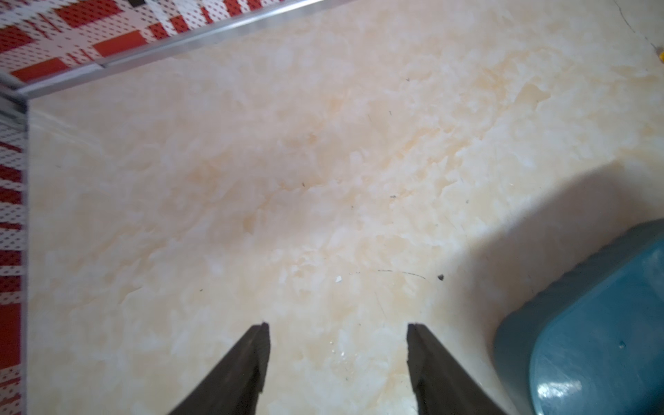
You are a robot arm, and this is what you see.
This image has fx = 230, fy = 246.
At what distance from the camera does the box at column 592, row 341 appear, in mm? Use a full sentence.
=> The box at column 592, row 341 sits 211 millimetres from the camera.
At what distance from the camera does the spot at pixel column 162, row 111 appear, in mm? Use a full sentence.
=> The spot at pixel column 162, row 111 sits 286 millimetres from the camera.
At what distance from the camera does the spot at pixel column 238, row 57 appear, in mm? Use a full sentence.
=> The spot at pixel column 238, row 57 sits 299 millimetres from the camera.
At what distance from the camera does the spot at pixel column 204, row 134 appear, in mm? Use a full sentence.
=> The spot at pixel column 204, row 134 sits 276 millimetres from the camera.
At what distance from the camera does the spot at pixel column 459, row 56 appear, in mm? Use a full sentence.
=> The spot at pixel column 459, row 56 sits 286 millimetres from the camera.
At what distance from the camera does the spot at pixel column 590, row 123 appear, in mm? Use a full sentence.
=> The spot at pixel column 590, row 123 sits 260 millimetres from the camera.
